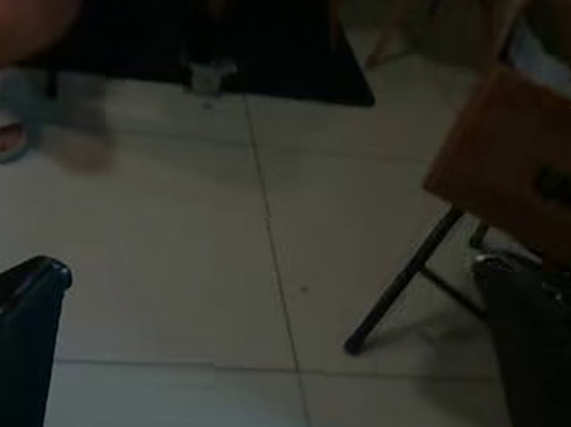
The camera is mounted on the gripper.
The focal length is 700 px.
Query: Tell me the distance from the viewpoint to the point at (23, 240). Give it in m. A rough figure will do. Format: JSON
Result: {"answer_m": 1.10}
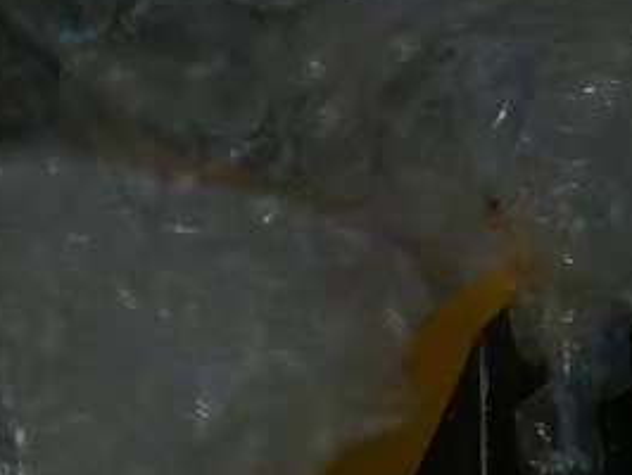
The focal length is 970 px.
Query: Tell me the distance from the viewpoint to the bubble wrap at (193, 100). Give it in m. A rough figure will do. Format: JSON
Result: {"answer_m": 0.12}
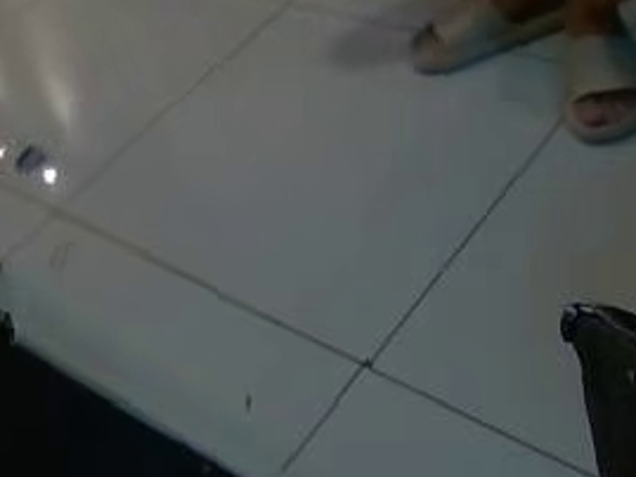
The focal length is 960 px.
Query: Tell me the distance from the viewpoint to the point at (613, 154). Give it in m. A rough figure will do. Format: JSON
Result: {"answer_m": 1.19}
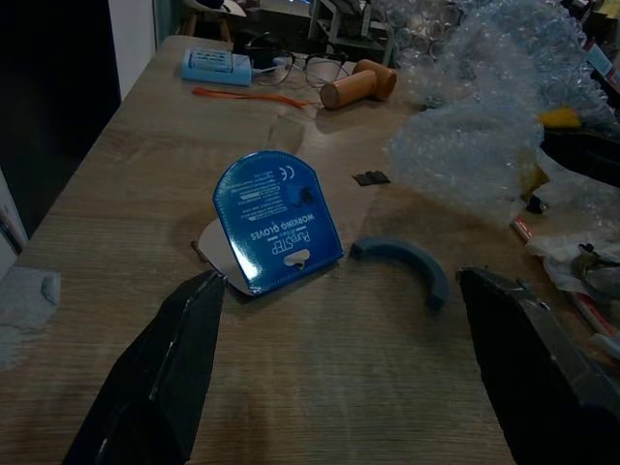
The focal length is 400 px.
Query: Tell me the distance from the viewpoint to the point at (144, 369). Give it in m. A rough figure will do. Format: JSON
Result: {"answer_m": 0.07}
